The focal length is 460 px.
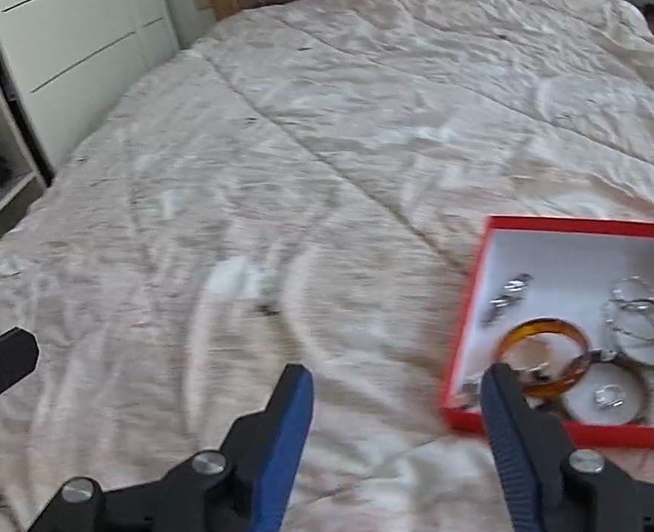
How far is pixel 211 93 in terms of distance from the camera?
106.7cm

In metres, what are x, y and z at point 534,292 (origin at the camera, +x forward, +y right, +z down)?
(0.377, 0.183, 0.025)

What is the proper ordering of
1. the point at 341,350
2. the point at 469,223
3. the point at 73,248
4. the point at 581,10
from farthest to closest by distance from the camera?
the point at 581,10 → the point at 73,248 → the point at 469,223 → the point at 341,350

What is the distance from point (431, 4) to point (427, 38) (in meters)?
0.290

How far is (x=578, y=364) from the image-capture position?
305 mm

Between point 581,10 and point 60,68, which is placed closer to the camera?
point 581,10

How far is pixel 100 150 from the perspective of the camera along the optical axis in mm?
1029

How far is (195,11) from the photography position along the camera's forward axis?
73.96 inches

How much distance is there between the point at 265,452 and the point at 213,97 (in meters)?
1.082

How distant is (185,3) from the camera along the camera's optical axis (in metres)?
1.855

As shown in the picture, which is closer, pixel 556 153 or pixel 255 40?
pixel 556 153

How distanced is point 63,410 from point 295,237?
331 mm

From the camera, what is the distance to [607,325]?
327 mm

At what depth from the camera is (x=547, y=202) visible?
0.454 meters

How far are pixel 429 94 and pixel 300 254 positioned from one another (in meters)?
0.425

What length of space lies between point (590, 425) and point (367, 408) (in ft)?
0.535

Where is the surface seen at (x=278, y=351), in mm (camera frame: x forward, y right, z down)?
(404, -44, 75)

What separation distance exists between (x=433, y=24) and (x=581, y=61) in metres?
0.458

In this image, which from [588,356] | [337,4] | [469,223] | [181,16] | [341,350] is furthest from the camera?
[181,16]

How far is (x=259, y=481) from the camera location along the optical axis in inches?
3.02

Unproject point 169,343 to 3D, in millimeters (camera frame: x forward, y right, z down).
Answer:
(448, -163, 78)

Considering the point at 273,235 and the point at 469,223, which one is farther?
the point at 273,235

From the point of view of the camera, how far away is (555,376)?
312 millimetres
